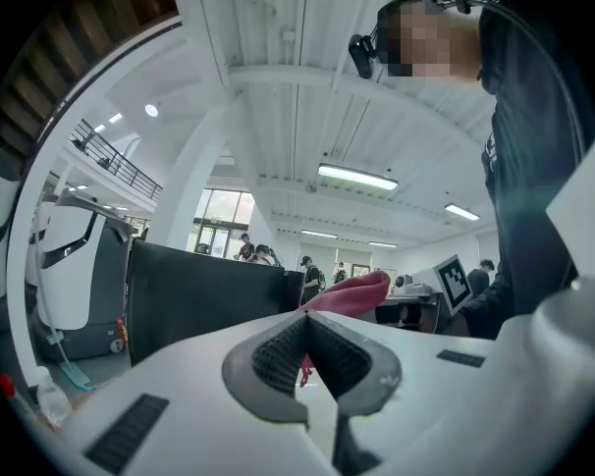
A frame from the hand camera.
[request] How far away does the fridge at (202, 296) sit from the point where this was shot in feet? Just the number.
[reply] 0.8
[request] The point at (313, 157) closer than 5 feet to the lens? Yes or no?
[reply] no
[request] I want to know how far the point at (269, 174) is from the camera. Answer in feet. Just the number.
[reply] 9.0
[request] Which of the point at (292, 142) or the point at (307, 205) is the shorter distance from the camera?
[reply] point at (292, 142)
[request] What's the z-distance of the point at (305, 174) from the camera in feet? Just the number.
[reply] 8.5
